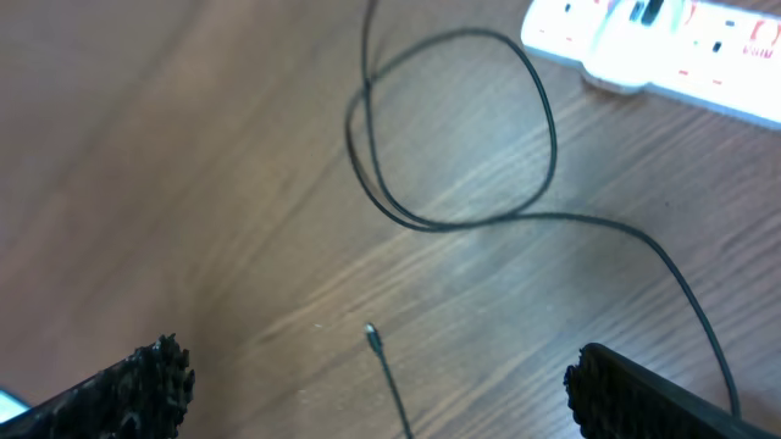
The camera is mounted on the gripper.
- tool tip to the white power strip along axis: 24.0 centimeters
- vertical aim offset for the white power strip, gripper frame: Up 6.4 centimeters
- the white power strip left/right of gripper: Right
